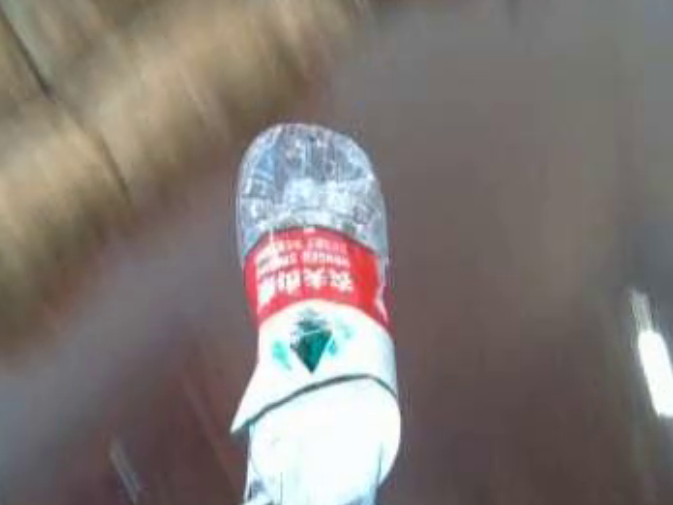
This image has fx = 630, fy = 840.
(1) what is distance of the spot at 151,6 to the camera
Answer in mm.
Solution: Approximately 1264 mm
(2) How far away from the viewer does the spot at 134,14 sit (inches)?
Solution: Approximately 49.2 in
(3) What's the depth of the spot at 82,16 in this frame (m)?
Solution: Approximately 1.204 m
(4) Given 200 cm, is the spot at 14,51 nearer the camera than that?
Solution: Yep
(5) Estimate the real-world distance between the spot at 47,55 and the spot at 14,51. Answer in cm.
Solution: Approximately 5.9 cm
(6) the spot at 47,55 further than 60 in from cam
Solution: Nope
